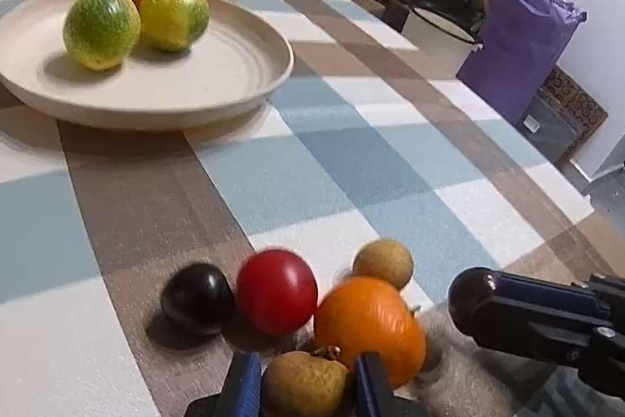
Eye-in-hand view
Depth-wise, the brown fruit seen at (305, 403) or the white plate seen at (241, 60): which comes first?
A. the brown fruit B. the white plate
A
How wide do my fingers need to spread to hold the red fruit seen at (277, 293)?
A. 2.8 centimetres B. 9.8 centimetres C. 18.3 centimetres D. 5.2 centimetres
A
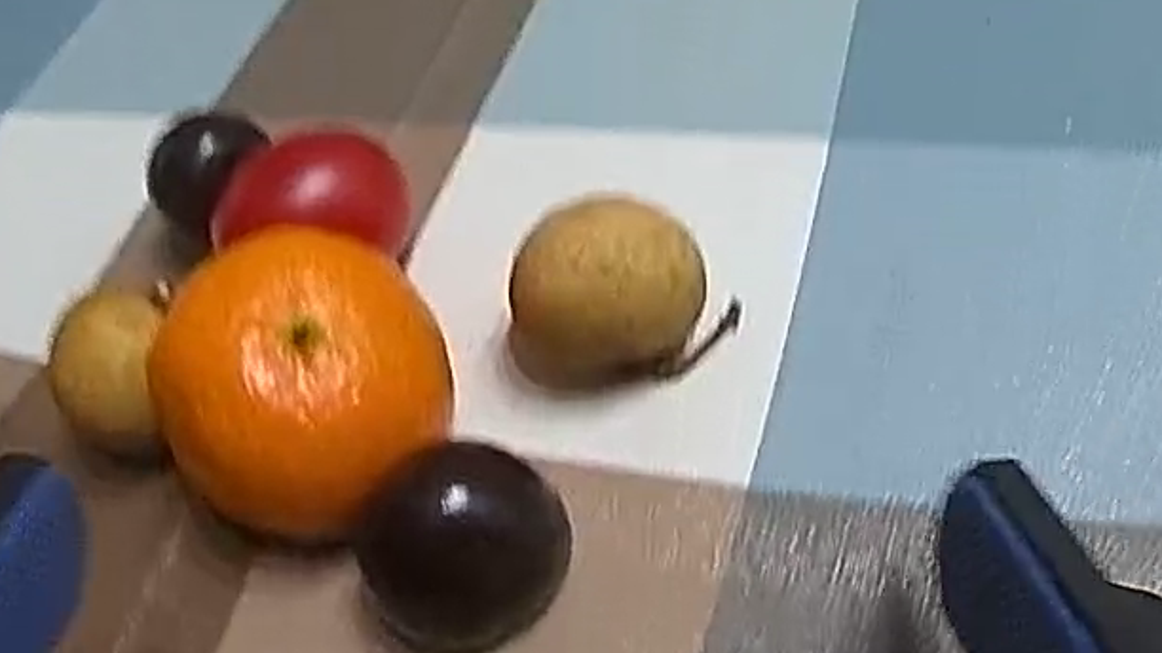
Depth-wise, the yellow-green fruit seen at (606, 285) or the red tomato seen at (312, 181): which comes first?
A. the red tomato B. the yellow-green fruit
B
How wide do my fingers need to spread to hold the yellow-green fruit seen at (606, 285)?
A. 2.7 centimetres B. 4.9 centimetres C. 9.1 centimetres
A
